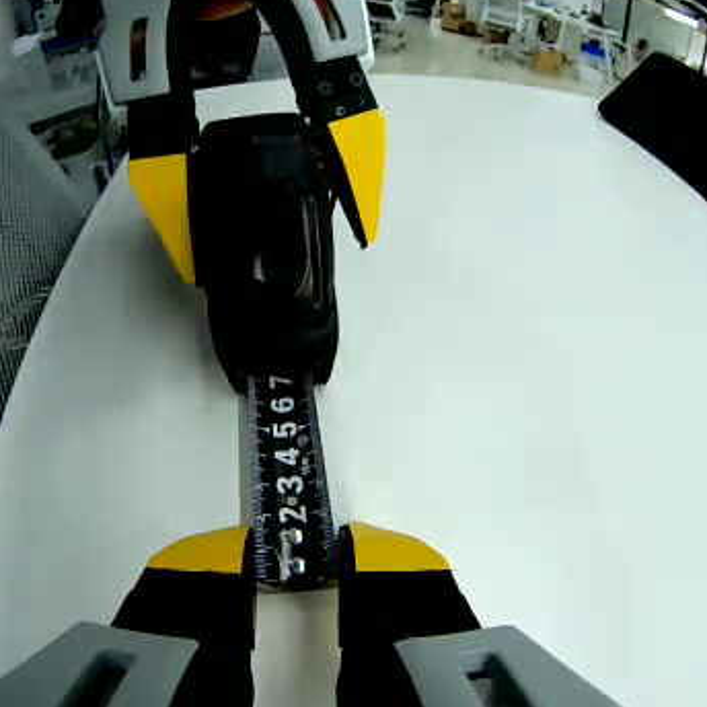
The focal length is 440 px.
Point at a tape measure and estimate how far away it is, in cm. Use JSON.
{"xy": [290, 490], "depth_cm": 12.4}
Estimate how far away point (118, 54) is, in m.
0.127
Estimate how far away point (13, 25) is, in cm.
164.0
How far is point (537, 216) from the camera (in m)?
0.248
